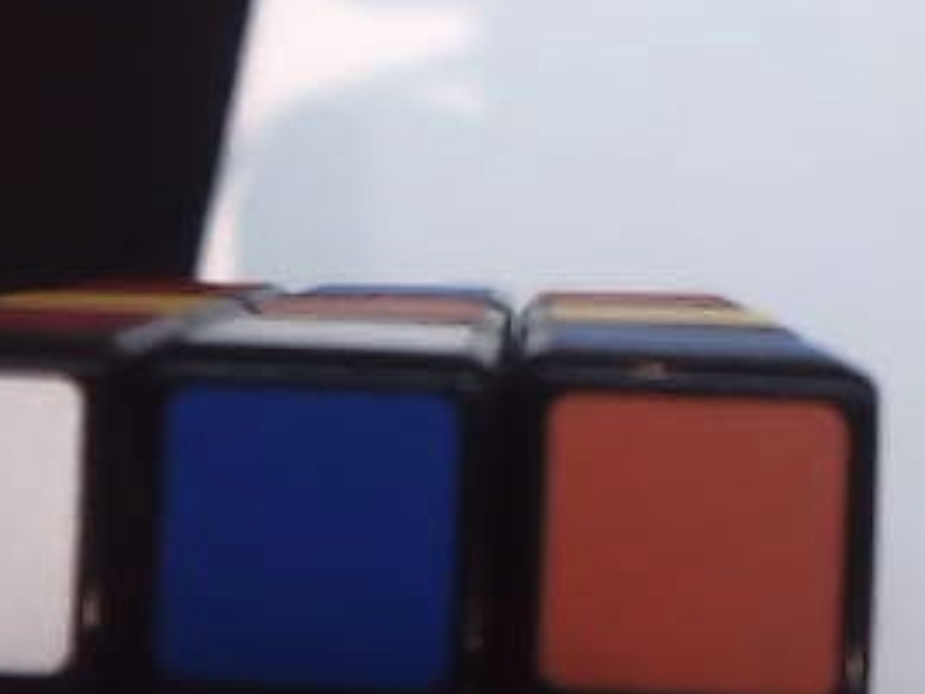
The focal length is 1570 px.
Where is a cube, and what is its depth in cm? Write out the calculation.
Location: (695, 592)
Opposite edges: (521, 514), (873, 518)
Size in the image = √((873 − 521)² + (518 − 514)²) = 352 px
True size ≈ 1.7 cm
Depth = focal length × true size ÷ size in the image = 1570 × 1.7 ÷ 352 = 7.6 cm
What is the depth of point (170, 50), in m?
0.173
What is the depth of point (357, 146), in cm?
17.6
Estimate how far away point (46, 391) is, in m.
0.078
